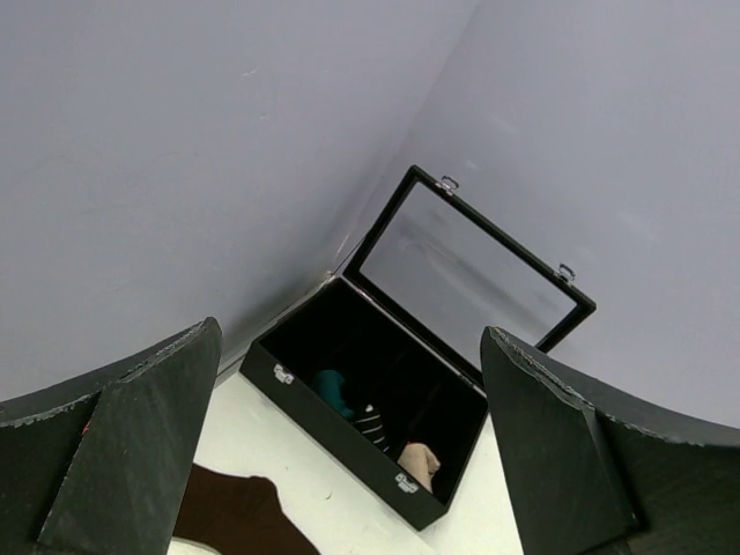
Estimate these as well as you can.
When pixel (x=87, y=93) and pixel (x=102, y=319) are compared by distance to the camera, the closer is pixel (x=87, y=93).
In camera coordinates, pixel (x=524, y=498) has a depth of 0.110 metres.
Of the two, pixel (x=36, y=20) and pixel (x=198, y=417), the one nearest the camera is pixel (x=198, y=417).
